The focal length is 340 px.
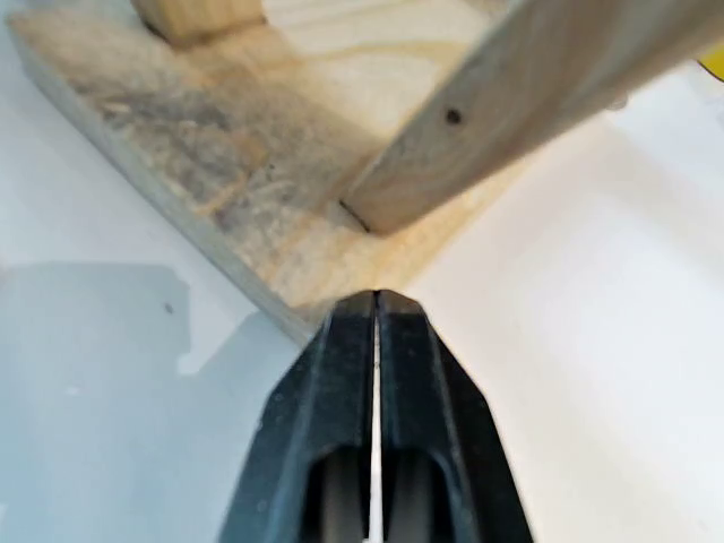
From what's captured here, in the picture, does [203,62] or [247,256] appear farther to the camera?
[203,62]

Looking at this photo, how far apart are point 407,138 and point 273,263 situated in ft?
0.168

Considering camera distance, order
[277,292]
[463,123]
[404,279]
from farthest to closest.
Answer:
1. [404,279]
2. [277,292]
3. [463,123]

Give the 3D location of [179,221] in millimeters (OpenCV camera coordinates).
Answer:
(-60, -21, 109)

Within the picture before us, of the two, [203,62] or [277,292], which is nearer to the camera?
[277,292]

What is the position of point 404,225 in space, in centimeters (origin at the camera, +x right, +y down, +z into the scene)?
(1.2, -2.1, 11.5)

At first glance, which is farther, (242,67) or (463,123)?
(242,67)

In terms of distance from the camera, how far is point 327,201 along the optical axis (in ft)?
0.380

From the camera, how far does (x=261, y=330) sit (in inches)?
4.44

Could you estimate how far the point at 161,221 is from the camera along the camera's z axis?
115 millimetres

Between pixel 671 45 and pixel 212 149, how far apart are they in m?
0.115

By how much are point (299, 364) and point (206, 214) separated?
0.203 ft

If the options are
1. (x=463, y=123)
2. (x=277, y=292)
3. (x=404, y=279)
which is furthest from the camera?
(x=404, y=279)

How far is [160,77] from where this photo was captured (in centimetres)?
11.6

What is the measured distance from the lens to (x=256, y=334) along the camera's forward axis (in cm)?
11.2

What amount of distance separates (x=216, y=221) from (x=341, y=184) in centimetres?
4.3

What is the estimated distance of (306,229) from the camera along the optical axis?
11.0cm

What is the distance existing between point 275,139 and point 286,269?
47mm

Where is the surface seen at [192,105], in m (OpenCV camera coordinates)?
(-0.058, -0.060, 0.113)

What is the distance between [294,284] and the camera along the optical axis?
0.332 ft

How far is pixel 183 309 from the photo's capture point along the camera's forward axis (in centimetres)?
11.0

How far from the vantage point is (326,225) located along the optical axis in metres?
0.112

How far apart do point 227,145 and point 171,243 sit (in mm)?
37
